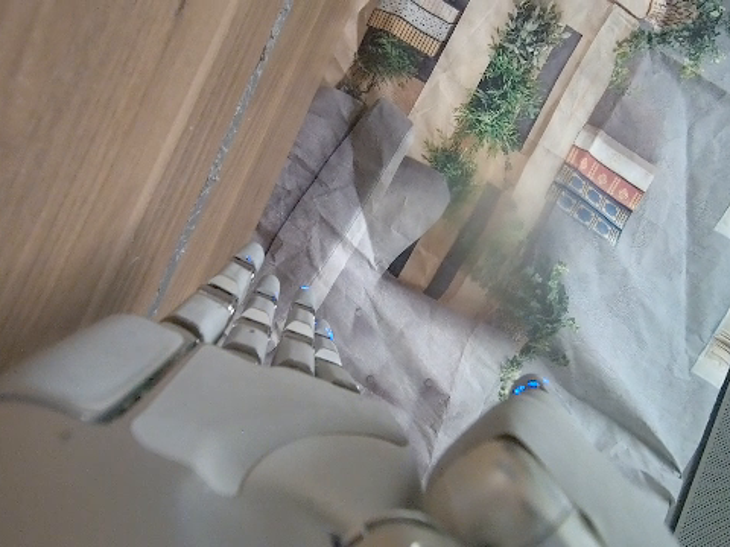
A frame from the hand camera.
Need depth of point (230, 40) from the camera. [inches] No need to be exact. 8 in
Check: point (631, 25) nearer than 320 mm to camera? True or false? false
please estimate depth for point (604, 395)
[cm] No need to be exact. 61 cm
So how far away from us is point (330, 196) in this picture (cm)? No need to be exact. 55 cm
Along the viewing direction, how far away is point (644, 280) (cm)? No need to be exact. 63 cm
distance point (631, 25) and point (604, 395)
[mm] 564 mm
